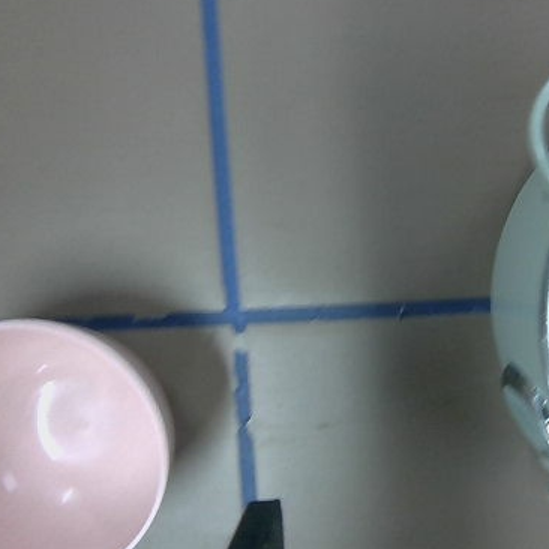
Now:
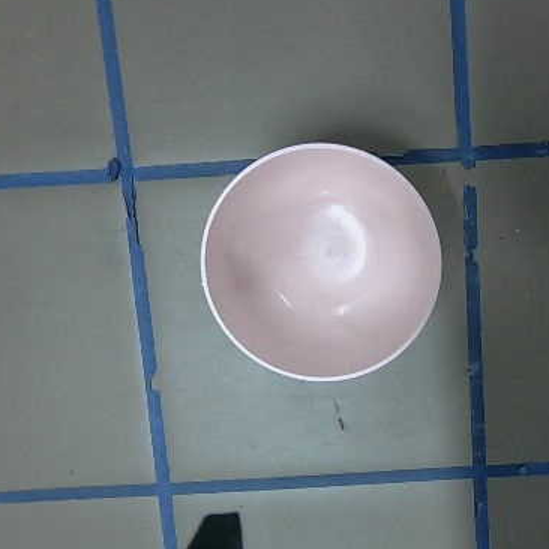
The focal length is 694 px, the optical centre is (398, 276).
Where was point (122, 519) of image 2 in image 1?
out of view
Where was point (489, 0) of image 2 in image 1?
[259, 155]
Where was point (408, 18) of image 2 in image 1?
[170, 172]
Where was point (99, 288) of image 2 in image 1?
out of view
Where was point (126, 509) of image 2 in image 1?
out of view
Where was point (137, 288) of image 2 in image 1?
out of view
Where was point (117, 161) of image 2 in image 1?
out of view
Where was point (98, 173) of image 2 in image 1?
out of view
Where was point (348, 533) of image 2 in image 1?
out of view
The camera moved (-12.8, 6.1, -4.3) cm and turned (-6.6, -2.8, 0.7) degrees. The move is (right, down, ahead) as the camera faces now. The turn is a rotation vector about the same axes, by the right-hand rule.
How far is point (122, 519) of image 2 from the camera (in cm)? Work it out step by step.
Same point in image 1: out of view, so can't triangulate
Estimated depth ≈ 52.9 cm
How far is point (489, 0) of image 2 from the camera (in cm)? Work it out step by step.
Same point in image 1: (259, 155)
Lens distortion: small
With the camera's turn undone = (259, 155) rotated by (6.6, 2.8, -0.7) degrees = (289, 74)
Parallax in x = 289 - 489 = -200 px
Pixels from centre = 289 - 398 = -109 px
Depth = (focal length * move right - pixels from centre * move ahead) / parallax = (694 * (-12.8) - (-109) * (-4.3)) / (-200) = (-8883.2 - 468.7) / (-200) = -9351.9 / (-200) = 46.8 cm
